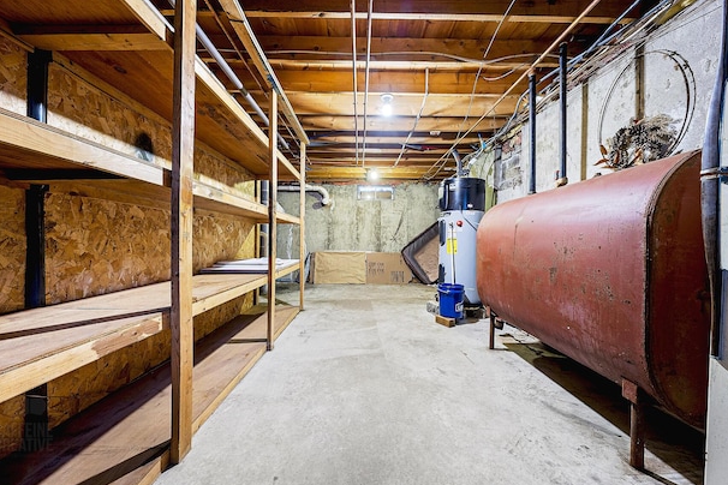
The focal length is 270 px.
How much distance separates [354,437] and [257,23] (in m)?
2.58

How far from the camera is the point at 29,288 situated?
1.04 m

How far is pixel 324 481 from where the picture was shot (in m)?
0.93

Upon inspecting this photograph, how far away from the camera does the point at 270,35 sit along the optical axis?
1.99 metres

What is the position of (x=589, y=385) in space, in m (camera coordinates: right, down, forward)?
(1.32, 0.84, 1.63)

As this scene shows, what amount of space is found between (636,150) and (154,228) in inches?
121

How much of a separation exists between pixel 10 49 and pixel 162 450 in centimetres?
157

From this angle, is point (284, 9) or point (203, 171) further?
point (203, 171)

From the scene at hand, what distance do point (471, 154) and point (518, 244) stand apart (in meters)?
2.91

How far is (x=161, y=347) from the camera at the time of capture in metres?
1.76

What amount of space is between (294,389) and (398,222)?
15.6 feet

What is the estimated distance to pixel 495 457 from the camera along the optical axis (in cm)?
106

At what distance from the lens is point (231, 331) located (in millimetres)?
2377

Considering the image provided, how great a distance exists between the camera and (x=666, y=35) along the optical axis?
5.10ft

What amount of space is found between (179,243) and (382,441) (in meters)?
1.10

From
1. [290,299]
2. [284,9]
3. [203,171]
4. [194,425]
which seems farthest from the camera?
[290,299]

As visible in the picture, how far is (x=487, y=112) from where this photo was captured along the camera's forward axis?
8.86 ft

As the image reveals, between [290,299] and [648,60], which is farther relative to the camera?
[290,299]

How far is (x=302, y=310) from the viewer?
3.26 metres

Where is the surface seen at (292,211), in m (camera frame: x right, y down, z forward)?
(-1.55, -0.66, 5.84)

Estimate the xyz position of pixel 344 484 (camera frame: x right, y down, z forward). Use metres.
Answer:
(-0.07, 0.82, 0.93)

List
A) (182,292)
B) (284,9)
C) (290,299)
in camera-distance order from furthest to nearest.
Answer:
(290,299), (284,9), (182,292)

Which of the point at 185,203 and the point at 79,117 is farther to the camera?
the point at 79,117
